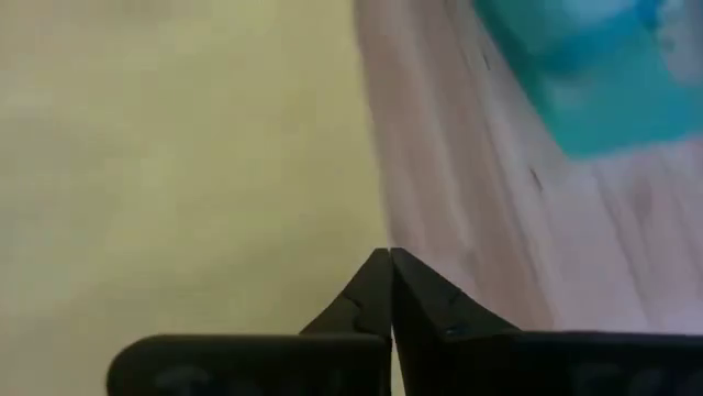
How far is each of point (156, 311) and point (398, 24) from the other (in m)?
0.180

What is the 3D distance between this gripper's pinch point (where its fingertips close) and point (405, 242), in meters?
0.057

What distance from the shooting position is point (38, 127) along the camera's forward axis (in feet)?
0.402

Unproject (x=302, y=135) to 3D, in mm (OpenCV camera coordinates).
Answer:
(-23, -28, 159)

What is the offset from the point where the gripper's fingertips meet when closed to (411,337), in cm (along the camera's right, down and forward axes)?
(0.2, 1.2, -3.0)

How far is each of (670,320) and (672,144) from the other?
0.452 feet

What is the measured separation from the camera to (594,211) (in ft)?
0.718

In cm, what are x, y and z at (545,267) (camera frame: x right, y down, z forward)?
(10.4, 3.7, 19.3)

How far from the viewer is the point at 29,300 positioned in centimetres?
11.0

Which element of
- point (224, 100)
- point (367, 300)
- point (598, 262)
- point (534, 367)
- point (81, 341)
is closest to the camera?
point (534, 367)

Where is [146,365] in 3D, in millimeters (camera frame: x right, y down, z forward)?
(-21, 17, 35)

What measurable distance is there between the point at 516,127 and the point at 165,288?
200mm

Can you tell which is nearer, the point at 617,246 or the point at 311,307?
the point at 311,307

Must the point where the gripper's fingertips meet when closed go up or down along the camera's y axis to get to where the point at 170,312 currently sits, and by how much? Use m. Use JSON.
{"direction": "down", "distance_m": 0.021}

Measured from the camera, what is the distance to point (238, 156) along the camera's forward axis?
0.146 metres

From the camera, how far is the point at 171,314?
4.87 inches

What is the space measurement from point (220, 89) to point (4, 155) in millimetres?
75

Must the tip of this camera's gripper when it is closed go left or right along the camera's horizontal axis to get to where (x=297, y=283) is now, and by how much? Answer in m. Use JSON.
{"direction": "left", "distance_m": 0.033}

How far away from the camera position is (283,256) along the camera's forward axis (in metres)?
0.143

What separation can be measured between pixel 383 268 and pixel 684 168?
0.308 m

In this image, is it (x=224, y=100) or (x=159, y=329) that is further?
(x=224, y=100)

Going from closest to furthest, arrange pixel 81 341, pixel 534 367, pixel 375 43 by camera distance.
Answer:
pixel 534 367 → pixel 81 341 → pixel 375 43

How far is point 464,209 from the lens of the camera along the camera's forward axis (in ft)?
0.597

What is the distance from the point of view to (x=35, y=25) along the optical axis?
13.0 cm

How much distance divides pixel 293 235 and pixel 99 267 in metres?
0.067

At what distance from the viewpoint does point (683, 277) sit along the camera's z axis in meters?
0.235

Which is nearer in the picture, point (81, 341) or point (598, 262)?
point (81, 341)
